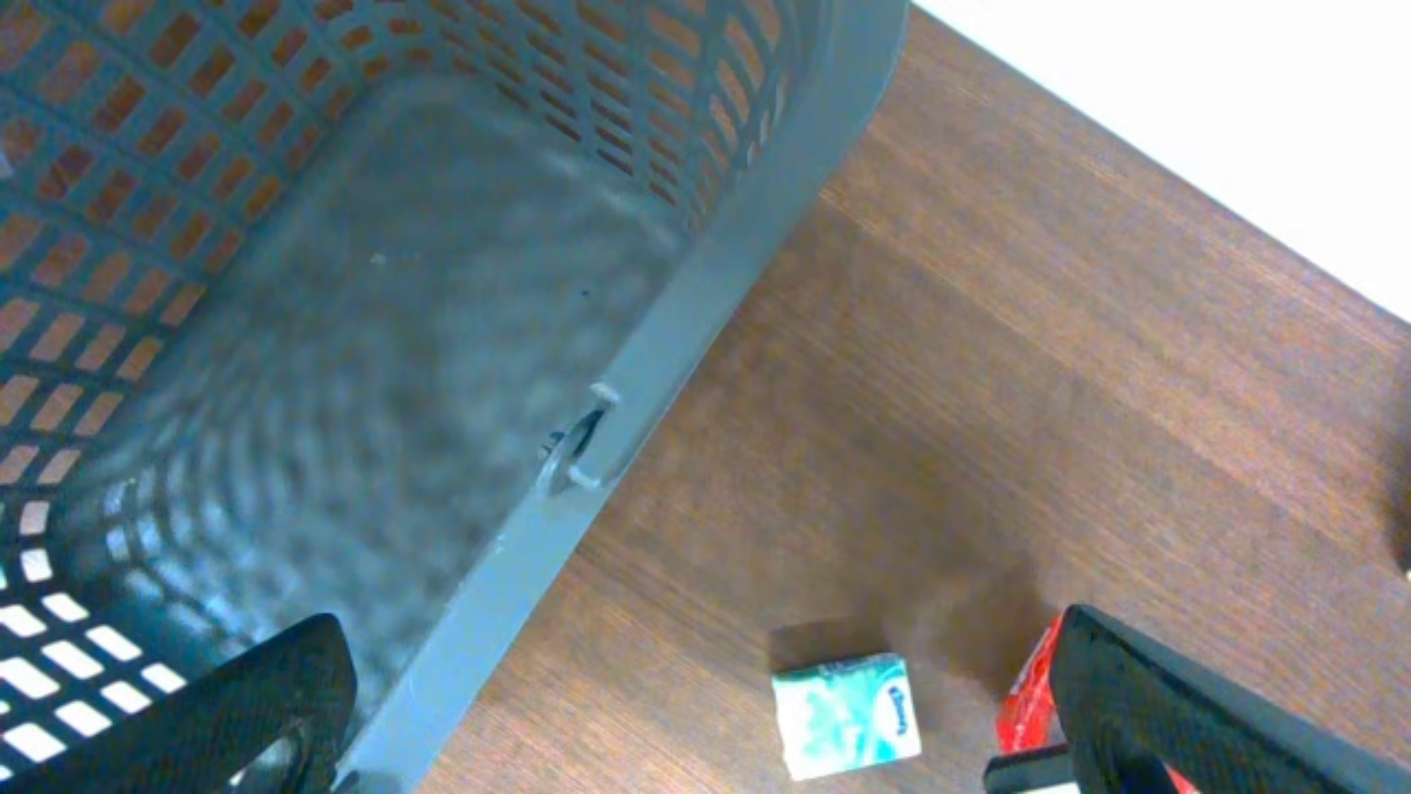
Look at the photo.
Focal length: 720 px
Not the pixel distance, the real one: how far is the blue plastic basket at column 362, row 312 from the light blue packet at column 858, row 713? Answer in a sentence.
From the blue plastic basket at column 362, row 312 to the light blue packet at column 858, row 713 it is 361 mm.
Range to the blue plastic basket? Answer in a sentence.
The blue plastic basket lies at roughly 411 mm from the camera.
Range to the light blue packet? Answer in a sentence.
Along the camera's viewing axis, the light blue packet is 396 mm out.
